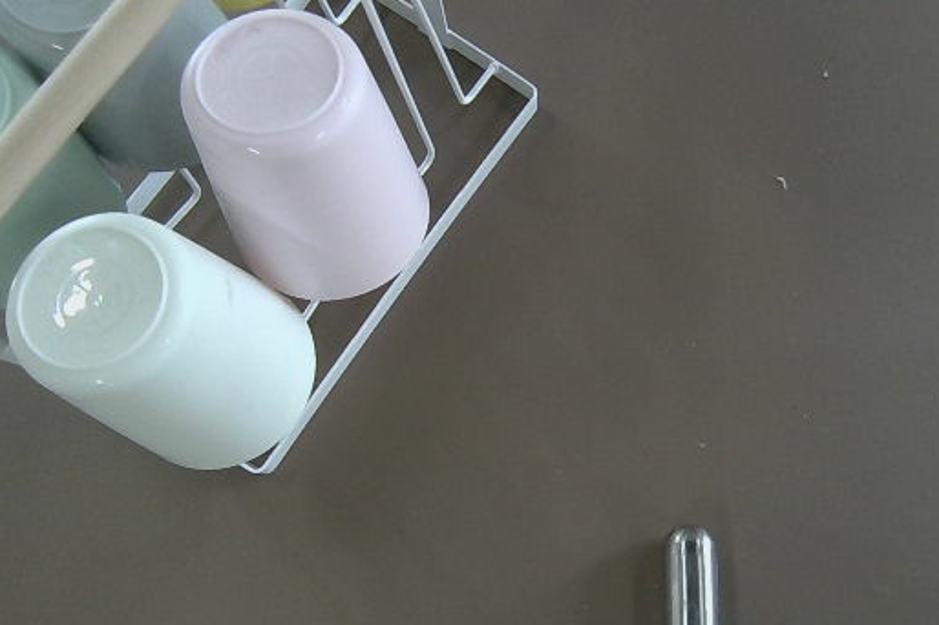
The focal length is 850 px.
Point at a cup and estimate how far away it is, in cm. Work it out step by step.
Pixel: (136, 324)
Edge pixels: (26, 261), (296, 419)
Size in pixels = sqrt((296 - 26)^2 + (419 - 261)^2) = 313 px
Physical size ≈ 9.9 cm
Distance from the camera = focal length * physical size / size in pixels = 850 * 9.9 / 313 = 26.9 cm
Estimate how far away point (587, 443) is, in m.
0.406
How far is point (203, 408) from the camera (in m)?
0.273
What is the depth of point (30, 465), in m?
0.401
